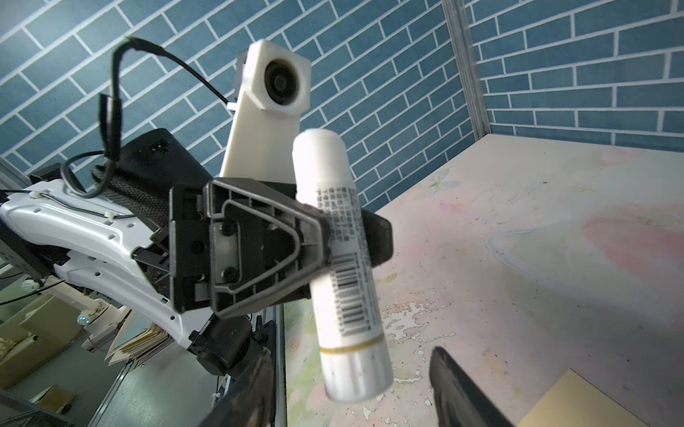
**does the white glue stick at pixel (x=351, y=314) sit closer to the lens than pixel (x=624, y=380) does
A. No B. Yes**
B

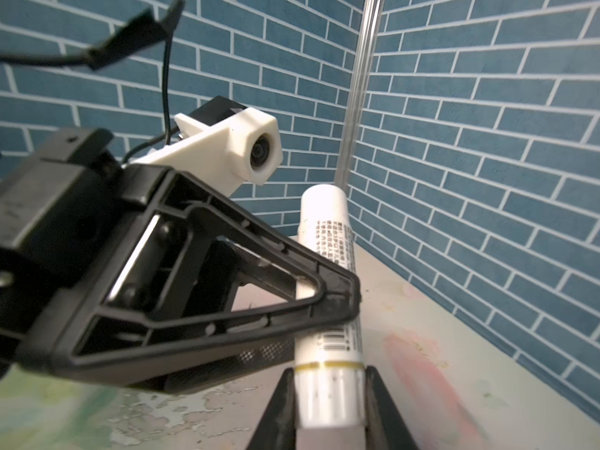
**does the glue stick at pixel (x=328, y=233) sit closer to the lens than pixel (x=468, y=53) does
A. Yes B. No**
A

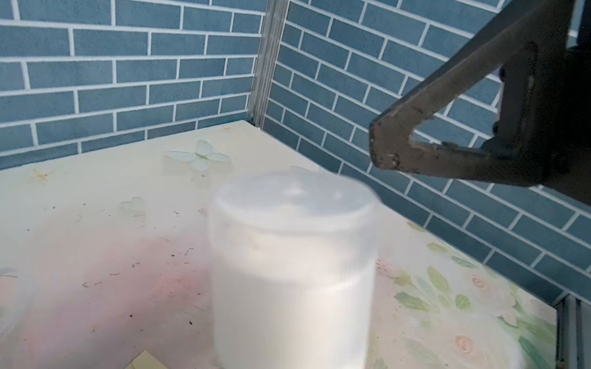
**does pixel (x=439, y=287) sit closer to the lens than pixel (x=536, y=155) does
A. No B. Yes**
A

